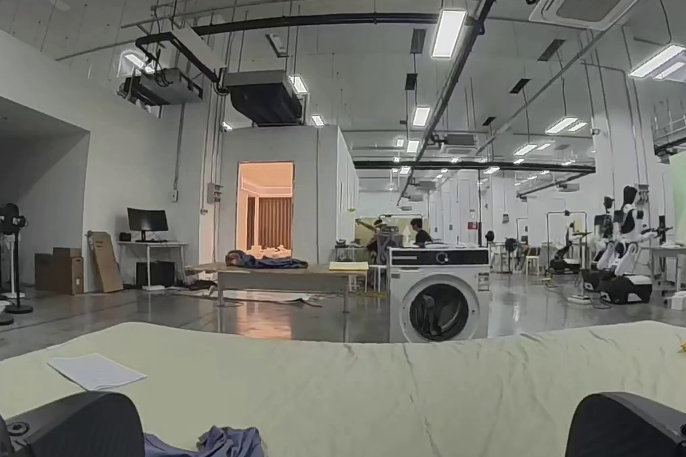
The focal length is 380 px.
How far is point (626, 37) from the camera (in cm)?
645.7
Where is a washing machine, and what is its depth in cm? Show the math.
Position in the image: (439, 285)
Edge pixels: (388, 293), (489, 293)
Span in the image = 489 - 388 = 101 px
Real span ≈ 59.4 cm
Distance from the camera = focal length · real span / span in the image = 380 · 59.4 / 101 = 223.5 cm
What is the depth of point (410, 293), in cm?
213.8
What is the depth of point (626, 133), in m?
6.271
